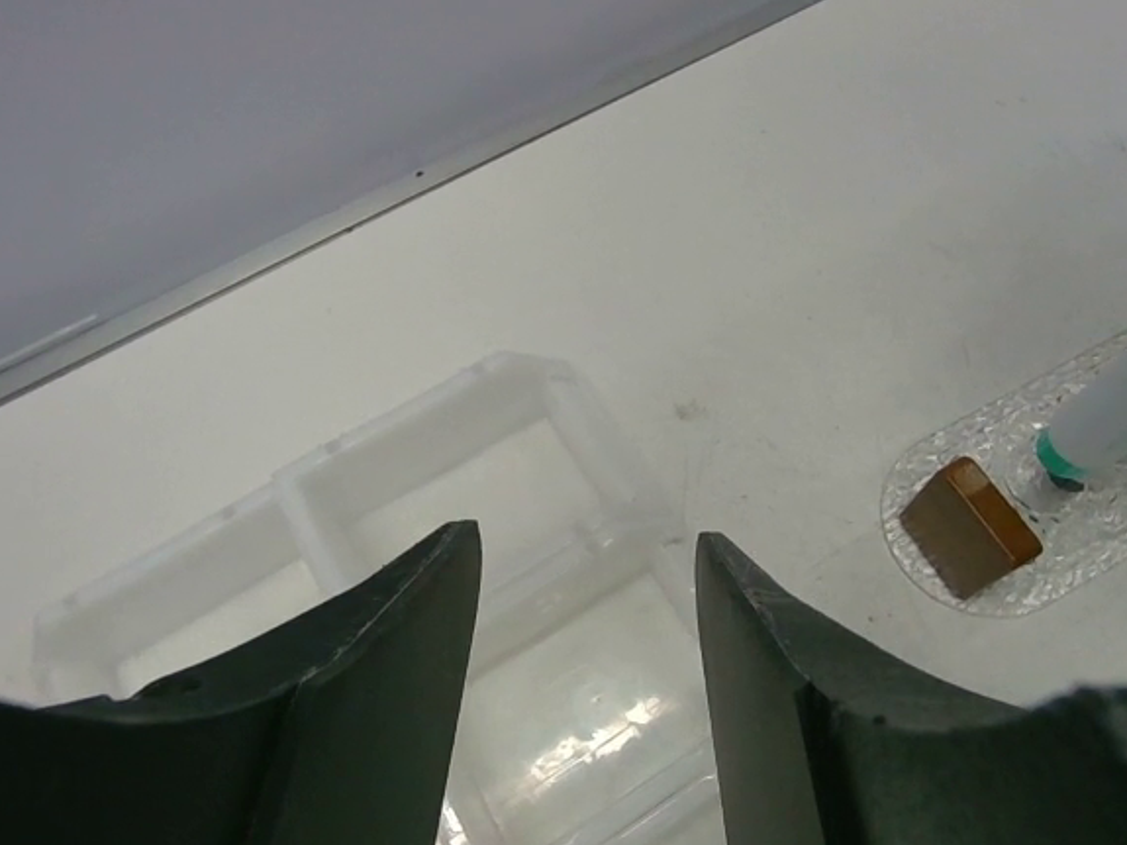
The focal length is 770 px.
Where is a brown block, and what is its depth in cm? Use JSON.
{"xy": [973, 536], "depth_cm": 38.6}
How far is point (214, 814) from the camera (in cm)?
5.5
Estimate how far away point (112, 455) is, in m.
0.512
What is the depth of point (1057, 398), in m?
0.483
